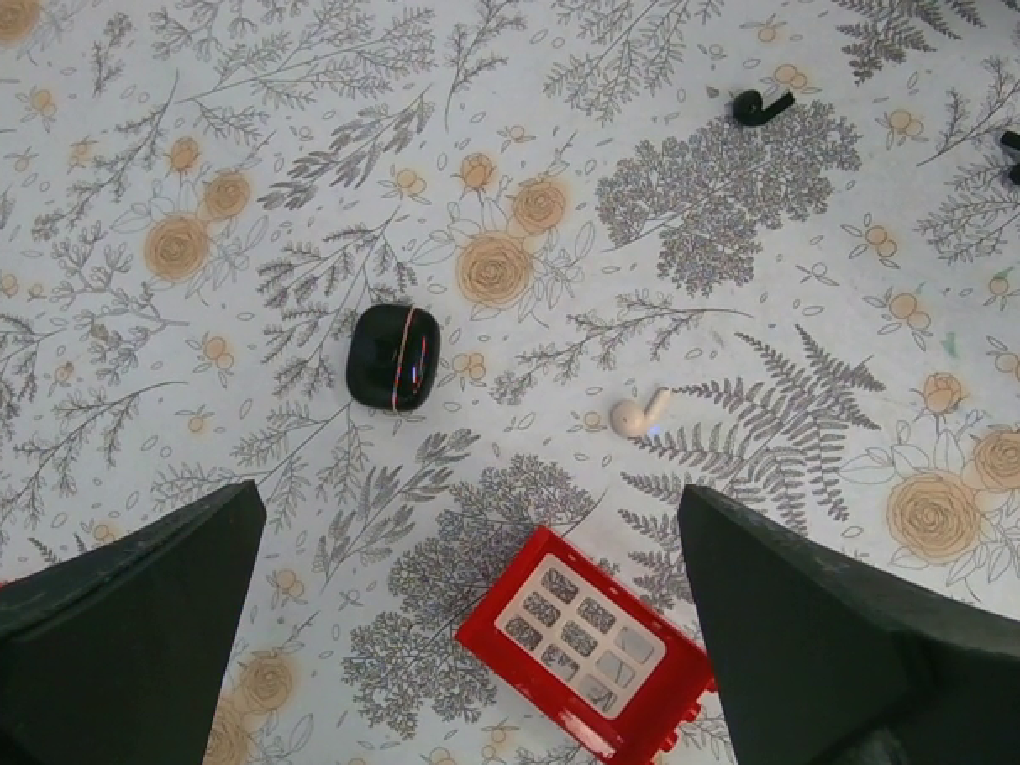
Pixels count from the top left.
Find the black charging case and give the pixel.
(394, 355)
